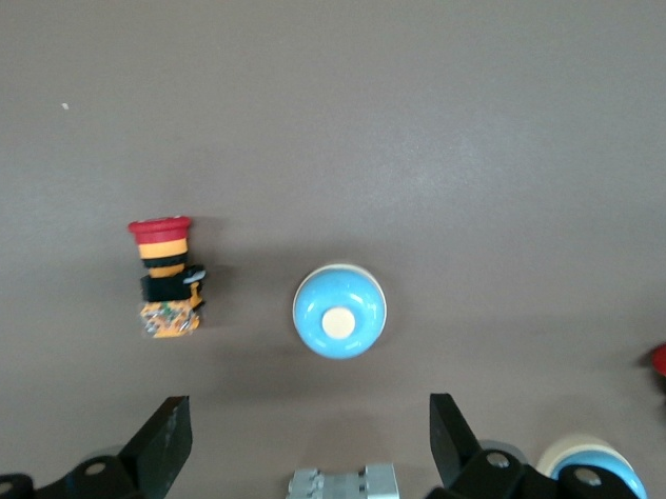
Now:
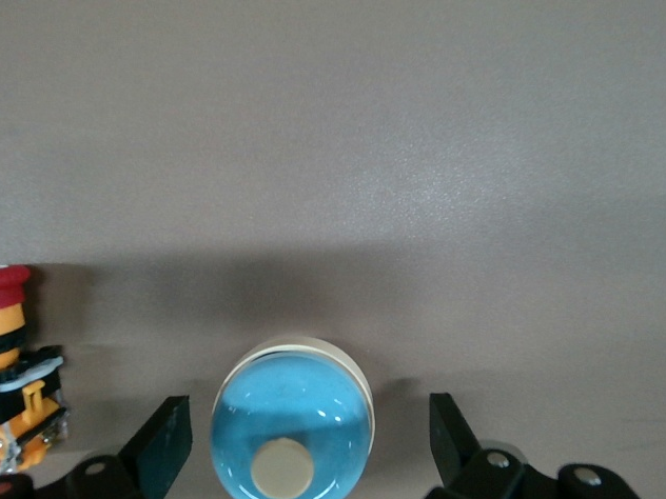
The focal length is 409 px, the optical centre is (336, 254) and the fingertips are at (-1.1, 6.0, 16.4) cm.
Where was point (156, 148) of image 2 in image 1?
[260, 150]
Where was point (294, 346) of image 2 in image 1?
[342, 267]
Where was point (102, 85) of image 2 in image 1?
[229, 111]
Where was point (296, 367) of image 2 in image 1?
[345, 275]
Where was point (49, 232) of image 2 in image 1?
[198, 198]
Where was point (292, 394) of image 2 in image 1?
[343, 287]
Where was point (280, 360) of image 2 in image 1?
[336, 271]
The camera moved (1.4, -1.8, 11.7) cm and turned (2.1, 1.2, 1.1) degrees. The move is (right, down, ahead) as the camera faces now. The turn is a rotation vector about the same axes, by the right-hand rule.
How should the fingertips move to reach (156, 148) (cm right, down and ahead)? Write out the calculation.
In image 1: (260, 150)
Lens distortion: small
Without the rotation = (260, 150) rotated by (-2.1, -1.2, -1.1) degrees = (250, 167)
Disparity in x = 250 - 156 = 94 px
Pixels from centre = 250 - 336 = -86 px
Depth = (focal length * move right - pixels from centre * move ahead) / disparity = (409 * 1.4 - (-86) * 11.7) / 94 = (572.6 - (-1006.2)) / 94 = 1578.8 / 94 = 16.8 cm
Right of the camera = (x - centre x) * depth / focal length = (156 - 336) * 16.8 / 409 = -7.4 cm
Down from the camera = (y - centre y) * depth / focal length = (148 - 254) * 16.8 / 409 = -4.4 cm
From the fingertips = (right, down, depth) - fingertips = (-7.4, -4.4, 16.8) - (-1.1, 6.0, 16.4) = (-6.3, -10.4, 0.4) cm
Between the fingers? no
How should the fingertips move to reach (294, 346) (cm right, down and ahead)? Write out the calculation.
In image 1: (342, 267)
Lens distortion: small
Without the rotation = (342, 267) rotated by (-2.1, -1.2, -1.1) degrees = (334, 282)
Disparity in y = 282 - 346 = -64 px
Pixels from centre = 282 - 254 = 28 px
Depth = (focal length * move down - pixels from centre * move ahead) / disparity = (409 * (-1.8) - 28 * 11.7) / (-64) = (-736.2 - 327.6) / (-64) = -1063.8 / (-64) = 16.6 cm
Right of the camera = (x - centre x) * depth / focal length = (294 - 336) * 16.6 / 409 = -1.7 cm
Down from the camera = (y - centre y) * depth / focal length = (346 - 254) * 16.6 / 409 = 3.7 cm
From the fingertips = (right, down, depth) - fingertips = (-1.7, 3.7, 16.6) - (-1.1, 6.0, 16.4) = (-0.6, -2.3, 0.2) cm
Between the fingers? no
